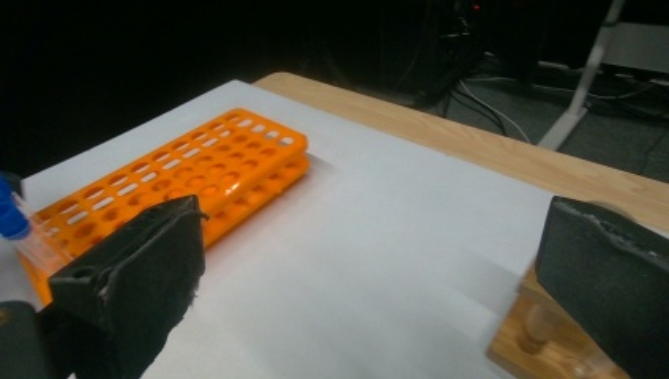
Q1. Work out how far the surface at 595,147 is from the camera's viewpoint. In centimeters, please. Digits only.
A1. 132.2

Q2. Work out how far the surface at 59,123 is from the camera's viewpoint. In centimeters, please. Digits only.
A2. 91.0

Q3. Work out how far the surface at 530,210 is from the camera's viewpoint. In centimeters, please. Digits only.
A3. 30.4

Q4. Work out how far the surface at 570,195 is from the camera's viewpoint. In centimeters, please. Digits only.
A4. 34.1

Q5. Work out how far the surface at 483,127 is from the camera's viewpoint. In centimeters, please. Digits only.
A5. 152.3

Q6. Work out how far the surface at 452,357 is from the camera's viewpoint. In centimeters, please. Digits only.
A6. 21.9

